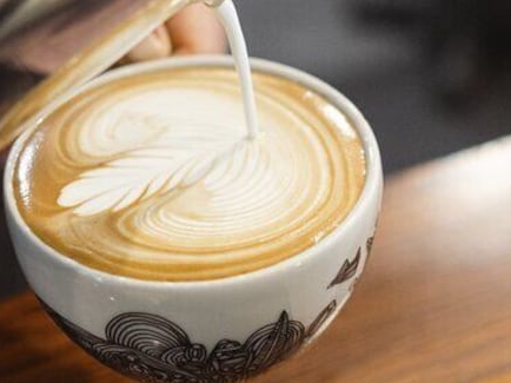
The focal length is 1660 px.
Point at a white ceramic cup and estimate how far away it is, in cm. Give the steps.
Pixel: (212, 306)
Edge pixels: (53, 317), (371, 236)
Size in the image = √((371 − 53)² + (317 − 236)²) = 328 px
True size ≈ 9.3 cm
Depth = focal length × true size ÷ size in the image = 1660 × 9.3 ÷ 328 = 47.1 cm
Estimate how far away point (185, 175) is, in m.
0.51
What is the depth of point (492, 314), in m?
0.53
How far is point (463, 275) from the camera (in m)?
0.55
